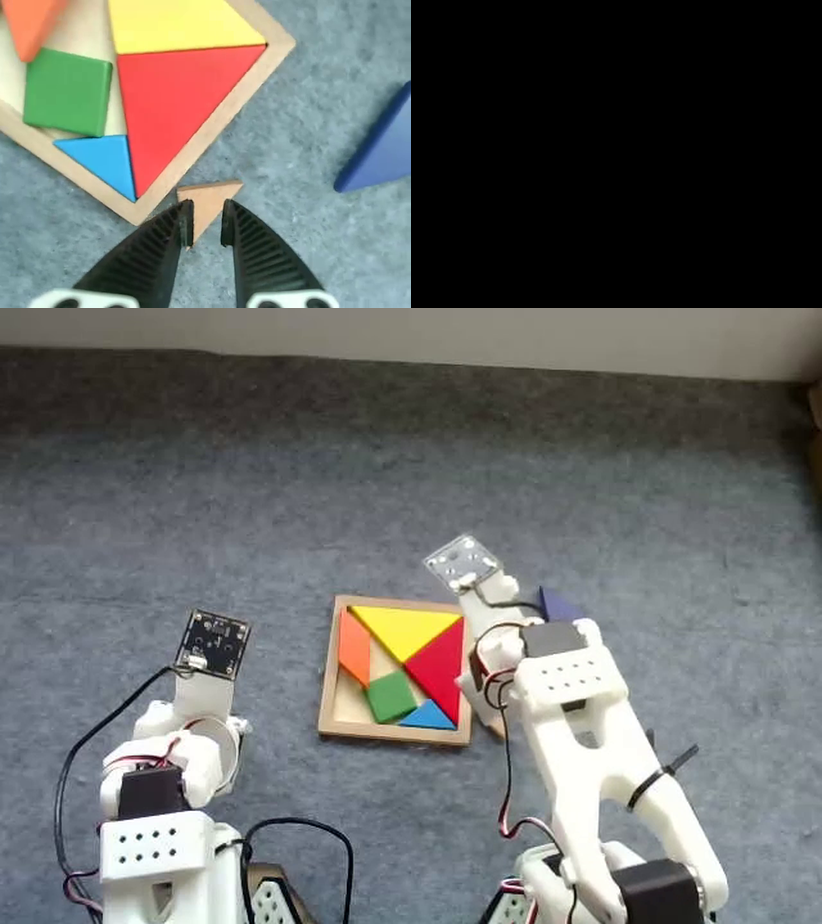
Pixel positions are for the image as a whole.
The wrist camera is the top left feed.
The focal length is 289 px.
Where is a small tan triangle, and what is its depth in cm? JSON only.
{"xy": [209, 193], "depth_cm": 14.9}
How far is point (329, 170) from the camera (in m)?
0.160
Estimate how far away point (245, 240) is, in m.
0.100
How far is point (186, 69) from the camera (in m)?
0.134
